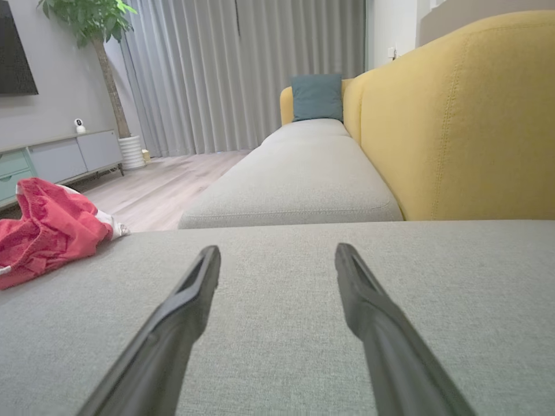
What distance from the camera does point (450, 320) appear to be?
0.237m

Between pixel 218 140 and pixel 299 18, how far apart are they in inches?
67.32

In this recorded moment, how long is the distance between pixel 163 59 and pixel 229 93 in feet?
3.061

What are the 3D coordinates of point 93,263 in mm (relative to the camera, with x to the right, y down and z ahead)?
(-277, 84, 414)

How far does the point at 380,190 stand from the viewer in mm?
710

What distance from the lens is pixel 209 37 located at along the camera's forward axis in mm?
3545

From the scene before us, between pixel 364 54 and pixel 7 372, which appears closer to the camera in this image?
pixel 7 372

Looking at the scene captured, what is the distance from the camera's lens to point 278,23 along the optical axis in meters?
3.405

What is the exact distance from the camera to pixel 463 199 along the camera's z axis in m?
0.539

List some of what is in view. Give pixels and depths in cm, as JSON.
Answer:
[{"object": "garment", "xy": [42, 237], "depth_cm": 39.6}]

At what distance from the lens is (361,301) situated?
80 millimetres

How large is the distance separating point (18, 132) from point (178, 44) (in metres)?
2.100

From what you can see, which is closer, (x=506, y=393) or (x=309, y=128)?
(x=506, y=393)

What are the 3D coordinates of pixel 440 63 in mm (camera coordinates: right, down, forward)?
(296, -264, 536)

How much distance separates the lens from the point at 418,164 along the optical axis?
0.600m

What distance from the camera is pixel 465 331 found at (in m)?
0.226

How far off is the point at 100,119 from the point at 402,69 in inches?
135.79

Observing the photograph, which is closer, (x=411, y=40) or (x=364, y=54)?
(x=411, y=40)
